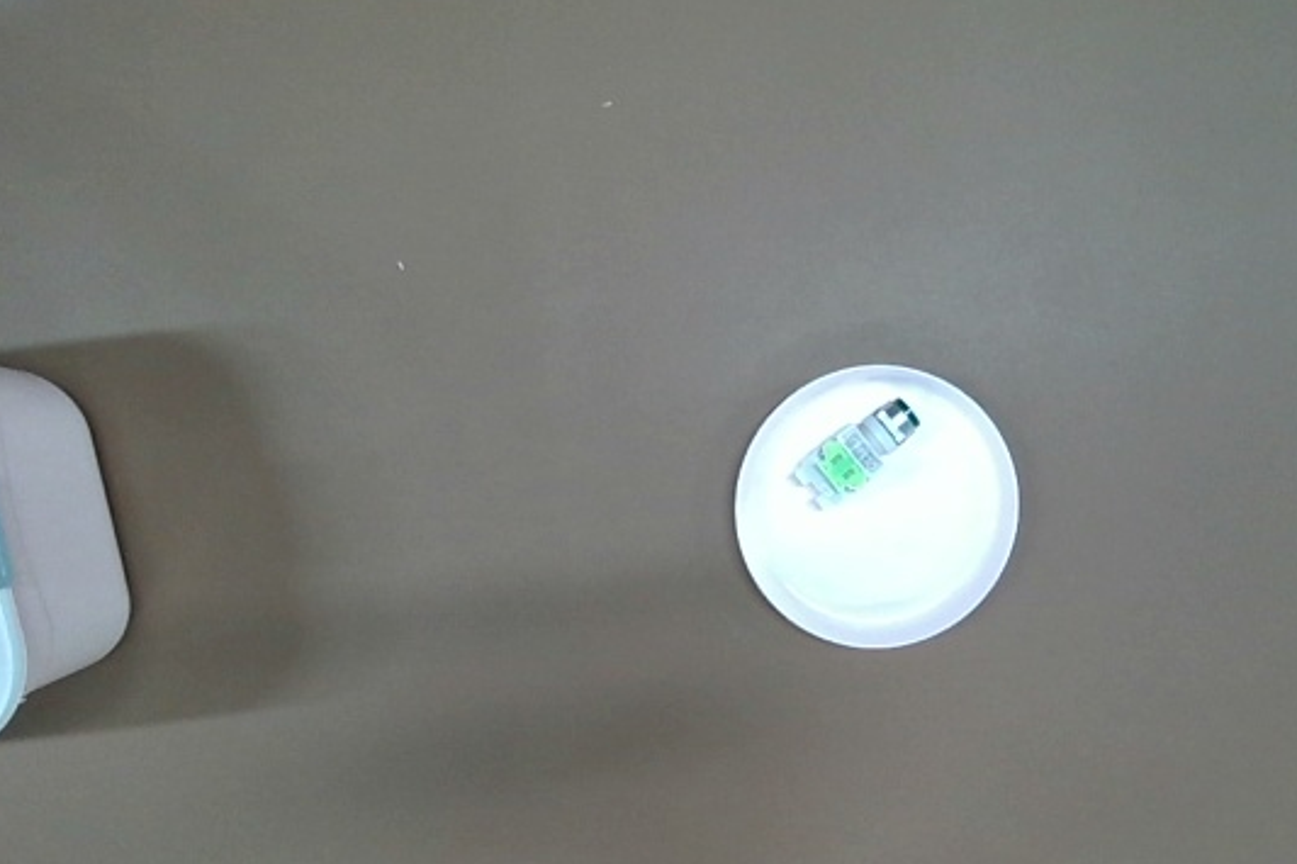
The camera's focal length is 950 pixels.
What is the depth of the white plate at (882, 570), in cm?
62.3
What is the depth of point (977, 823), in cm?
66.3
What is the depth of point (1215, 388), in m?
0.616
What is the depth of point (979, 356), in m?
0.612
